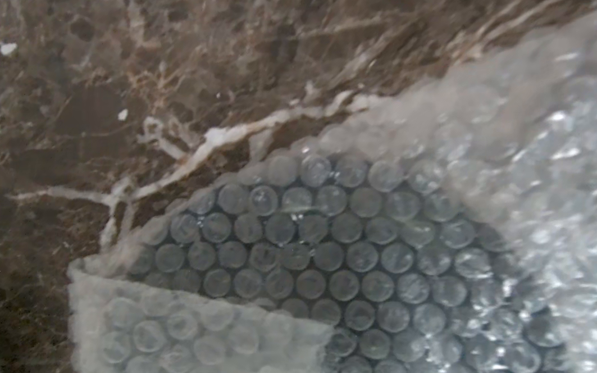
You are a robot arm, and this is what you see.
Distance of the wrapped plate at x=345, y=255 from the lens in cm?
12.1 cm

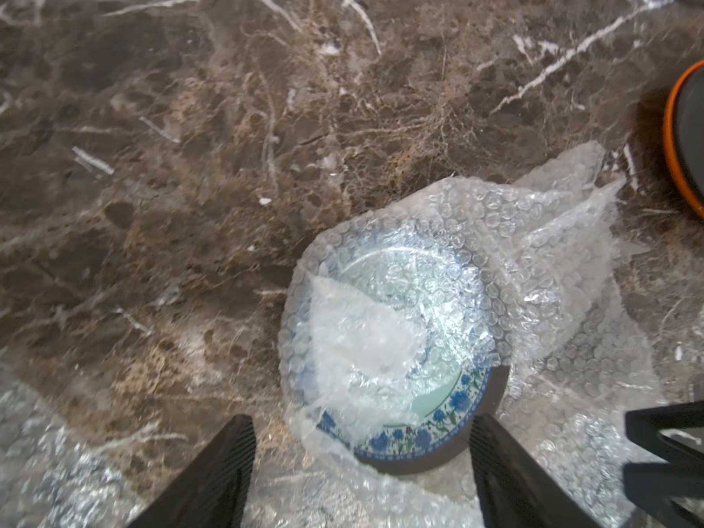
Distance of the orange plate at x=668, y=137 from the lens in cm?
23.9 cm

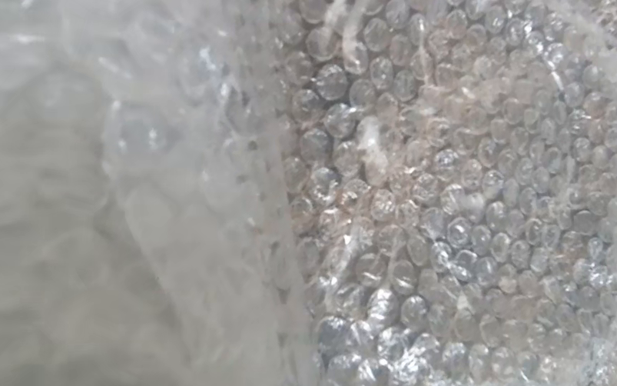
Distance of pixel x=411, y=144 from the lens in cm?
16.0 cm

